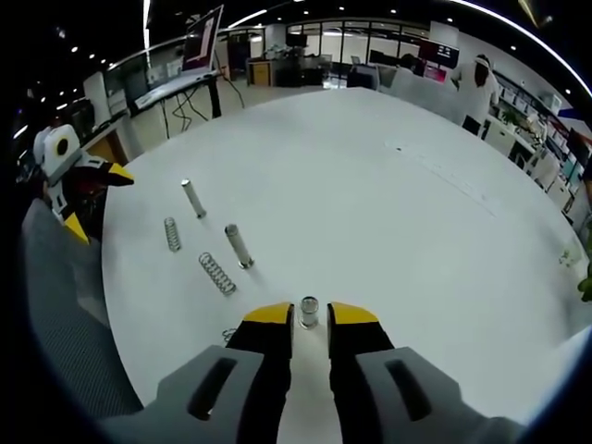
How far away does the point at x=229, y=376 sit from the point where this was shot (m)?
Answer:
0.046 metres
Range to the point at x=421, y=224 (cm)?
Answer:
23.8 centimetres
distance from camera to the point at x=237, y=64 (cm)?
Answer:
389.4 centimetres
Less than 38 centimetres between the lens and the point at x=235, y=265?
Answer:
yes
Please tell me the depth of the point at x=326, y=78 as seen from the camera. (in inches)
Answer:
153.8 inches
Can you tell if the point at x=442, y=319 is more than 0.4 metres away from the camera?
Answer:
no
